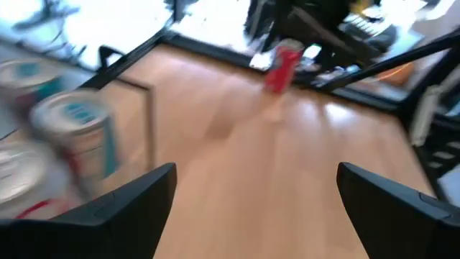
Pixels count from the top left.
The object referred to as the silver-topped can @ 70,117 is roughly 8.4 centimeters long.
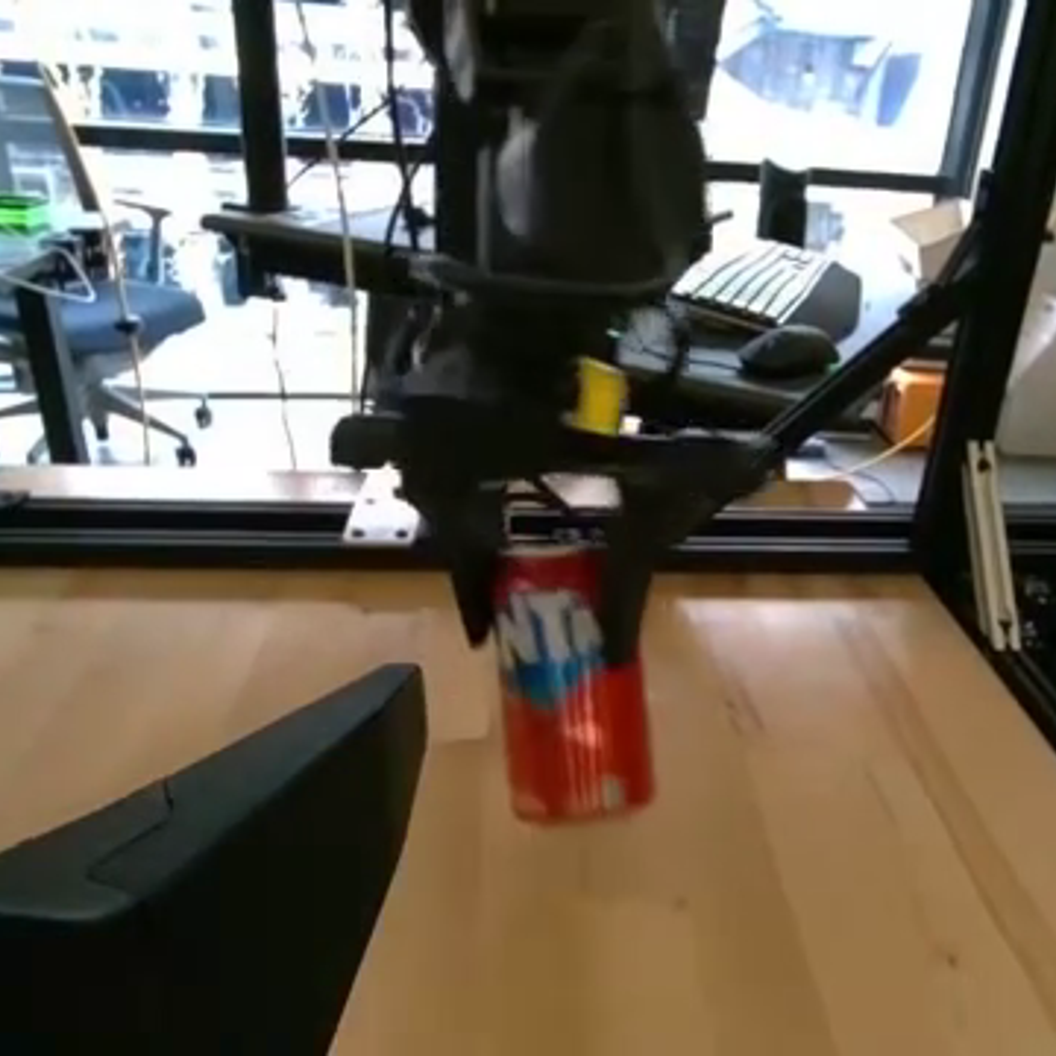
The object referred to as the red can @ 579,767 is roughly 11.5 centimeters long.
